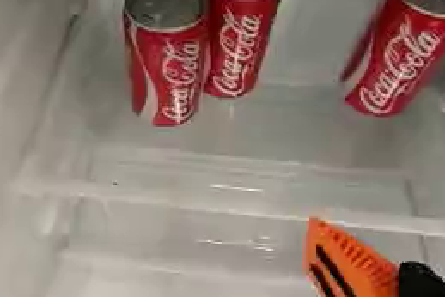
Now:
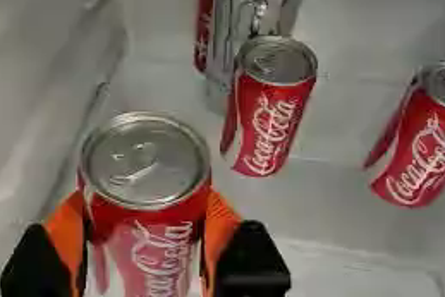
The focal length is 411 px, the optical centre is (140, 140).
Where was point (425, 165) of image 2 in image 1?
[396, 73]
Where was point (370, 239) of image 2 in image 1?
[345, 155]
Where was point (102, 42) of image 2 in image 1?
out of view
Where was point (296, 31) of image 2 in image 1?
out of view
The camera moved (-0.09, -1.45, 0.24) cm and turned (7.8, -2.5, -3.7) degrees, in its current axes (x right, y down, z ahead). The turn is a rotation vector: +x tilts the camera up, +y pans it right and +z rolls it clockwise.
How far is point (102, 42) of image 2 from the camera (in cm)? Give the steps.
Match in image 1: out of view, so can't triangulate
Depth by eye ≈ 38.6 cm
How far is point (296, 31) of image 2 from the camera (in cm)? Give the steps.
Match in image 1: out of view, so can't triangulate
Depth by eye ≈ 41.8 cm
